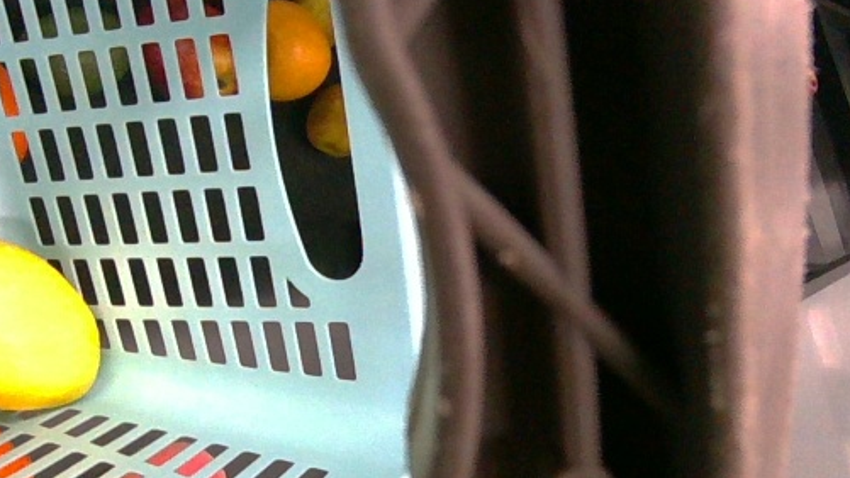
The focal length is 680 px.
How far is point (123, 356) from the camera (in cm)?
30.1
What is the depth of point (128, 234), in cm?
27.4
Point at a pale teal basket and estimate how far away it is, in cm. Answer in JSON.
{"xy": [248, 358], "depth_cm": 28.2}
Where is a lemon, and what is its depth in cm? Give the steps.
Position in the image: (14, 329)
Endpoints: (16, 246), (16, 409)
Apparent span = 409 - 246 = 163 px
Actual span ≈ 6.7 cm
Distance from the camera = focal length × actual span / apparent span = 680 × 6.7 / 163 = 28.0 cm
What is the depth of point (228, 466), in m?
0.26
